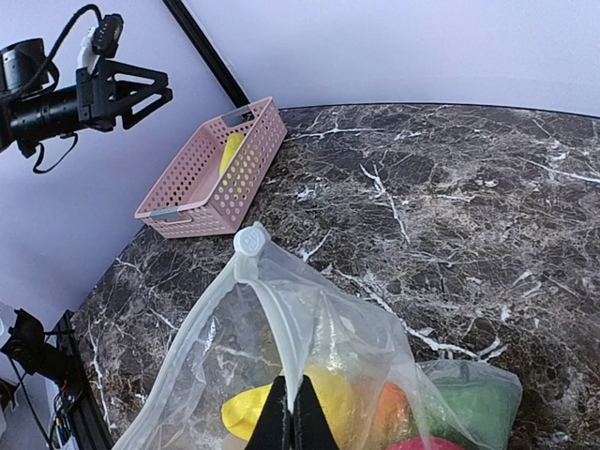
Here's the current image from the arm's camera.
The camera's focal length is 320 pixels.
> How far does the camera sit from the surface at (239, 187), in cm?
49.9 centimeters.
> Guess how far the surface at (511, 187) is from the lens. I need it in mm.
308 millimeters.
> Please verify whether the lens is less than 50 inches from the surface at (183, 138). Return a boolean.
True
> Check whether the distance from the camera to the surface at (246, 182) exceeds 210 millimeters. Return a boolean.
True
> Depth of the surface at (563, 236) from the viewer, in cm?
24.0 centimeters.
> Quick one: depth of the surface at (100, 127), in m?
0.314 meters.
